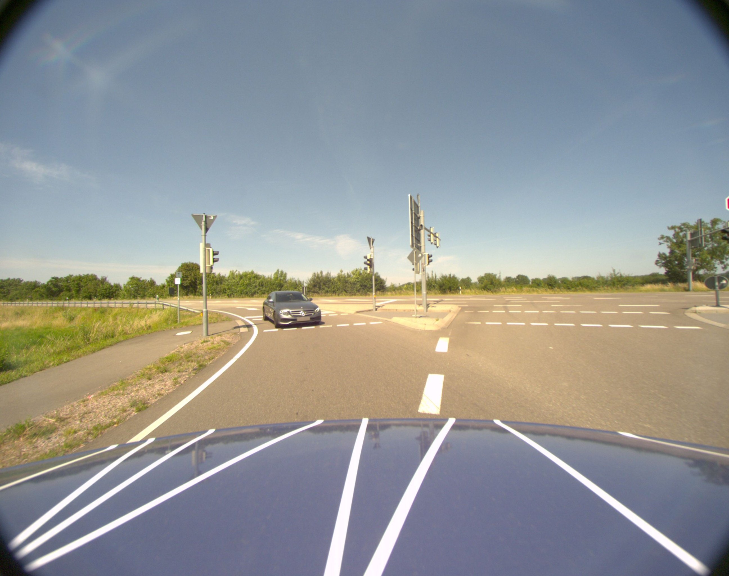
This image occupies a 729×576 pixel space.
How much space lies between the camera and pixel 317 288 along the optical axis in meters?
45.9

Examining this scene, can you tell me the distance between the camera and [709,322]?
8580 millimetres

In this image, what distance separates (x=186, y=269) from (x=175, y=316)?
56.9m

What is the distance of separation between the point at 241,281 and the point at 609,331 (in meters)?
57.8

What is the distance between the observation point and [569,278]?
3214cm

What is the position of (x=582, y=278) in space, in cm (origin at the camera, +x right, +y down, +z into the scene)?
(2671, -154, 3150)

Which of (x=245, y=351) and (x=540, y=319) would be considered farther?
(x=540, y=319)

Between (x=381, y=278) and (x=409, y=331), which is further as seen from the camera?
(x=381, y=278)

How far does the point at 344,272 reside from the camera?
44.9 meters

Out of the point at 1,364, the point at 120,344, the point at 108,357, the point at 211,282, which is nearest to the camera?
the point at 1,364

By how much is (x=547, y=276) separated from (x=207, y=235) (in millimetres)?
37556

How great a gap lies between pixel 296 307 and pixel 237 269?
58147 millimetres

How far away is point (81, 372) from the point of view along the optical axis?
635 cm

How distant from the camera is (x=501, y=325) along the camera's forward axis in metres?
9.60

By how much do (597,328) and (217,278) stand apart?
212 ft

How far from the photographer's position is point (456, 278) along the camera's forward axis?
37.2 metres

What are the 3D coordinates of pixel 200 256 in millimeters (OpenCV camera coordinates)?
(-6066, -1266, 9387)

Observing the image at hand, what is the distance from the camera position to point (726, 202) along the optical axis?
30.9ft

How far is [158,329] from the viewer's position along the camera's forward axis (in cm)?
1353

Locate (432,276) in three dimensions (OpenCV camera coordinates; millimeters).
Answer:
(10468, -2321, 40544)

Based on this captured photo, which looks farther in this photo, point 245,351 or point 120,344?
point 120,344

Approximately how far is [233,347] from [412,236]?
1081 cm

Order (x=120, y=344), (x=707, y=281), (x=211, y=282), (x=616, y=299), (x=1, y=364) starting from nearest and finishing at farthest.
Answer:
1. (x=1, y=364)
2. (x=120, y=344)
3. (x=707, y=281)
4. (x=616, y=299)
5. (x=211, y=282)
